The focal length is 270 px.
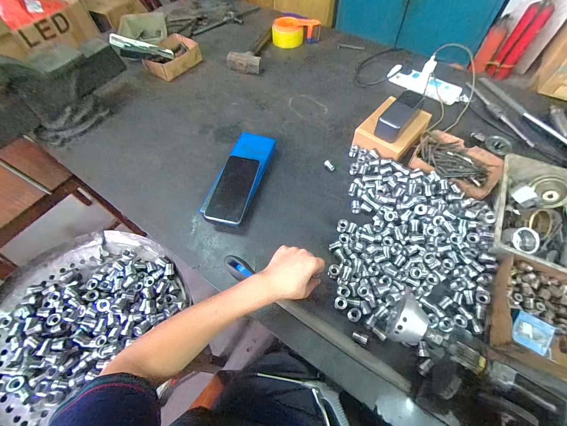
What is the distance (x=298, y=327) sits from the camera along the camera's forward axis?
0.450 metres

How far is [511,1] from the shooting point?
1.612 m

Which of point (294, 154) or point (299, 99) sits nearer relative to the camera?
point (294, 154)

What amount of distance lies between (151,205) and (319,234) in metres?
0.377

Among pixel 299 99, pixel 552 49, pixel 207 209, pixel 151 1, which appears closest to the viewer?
pixel 207 209

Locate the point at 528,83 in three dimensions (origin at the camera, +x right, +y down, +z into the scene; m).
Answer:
(1.692, -0.893, 1.835)

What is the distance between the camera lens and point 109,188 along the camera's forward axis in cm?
60.1

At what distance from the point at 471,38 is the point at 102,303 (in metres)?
2.434

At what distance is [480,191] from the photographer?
55.1 centimetres

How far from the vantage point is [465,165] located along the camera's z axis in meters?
0.610

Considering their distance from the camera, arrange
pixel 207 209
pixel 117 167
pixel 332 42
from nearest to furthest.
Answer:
pixel 207 209, pixel 117 167, pixel 332 42

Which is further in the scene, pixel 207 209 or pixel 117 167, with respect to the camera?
pixel 117 167

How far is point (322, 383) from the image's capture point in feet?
1.720

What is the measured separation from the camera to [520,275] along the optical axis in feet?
1.552

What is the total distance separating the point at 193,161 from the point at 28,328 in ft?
1.441

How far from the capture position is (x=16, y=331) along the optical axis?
1.549ft

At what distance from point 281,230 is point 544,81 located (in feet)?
6.983

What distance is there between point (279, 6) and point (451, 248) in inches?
99.40

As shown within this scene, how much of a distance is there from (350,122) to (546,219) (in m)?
0.469

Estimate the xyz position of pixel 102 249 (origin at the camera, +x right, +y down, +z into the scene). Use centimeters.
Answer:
(-39.4, 7.8, 57.9)

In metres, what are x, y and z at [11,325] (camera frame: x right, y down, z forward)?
(-0.489, 0.202, 0.478)

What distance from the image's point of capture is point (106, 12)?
1921 mm
